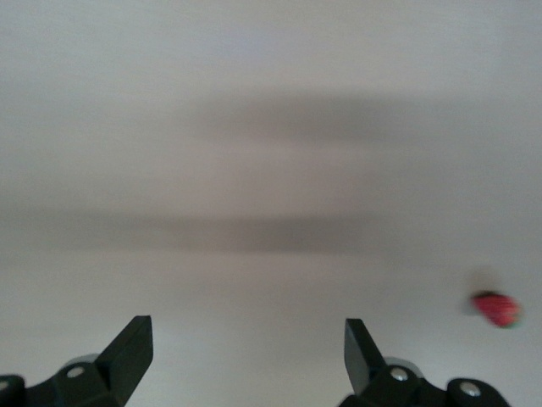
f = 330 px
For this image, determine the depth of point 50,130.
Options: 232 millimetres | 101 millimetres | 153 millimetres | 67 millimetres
232 millimetres
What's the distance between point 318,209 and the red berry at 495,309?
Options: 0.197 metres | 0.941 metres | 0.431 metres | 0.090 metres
0.197 metres
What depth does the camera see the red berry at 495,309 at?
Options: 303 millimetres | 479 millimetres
303 millimetres
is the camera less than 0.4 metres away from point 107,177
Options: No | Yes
Yes
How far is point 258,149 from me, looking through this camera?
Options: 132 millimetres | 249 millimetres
249 millimetres
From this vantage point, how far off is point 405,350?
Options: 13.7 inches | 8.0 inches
13.7 inches
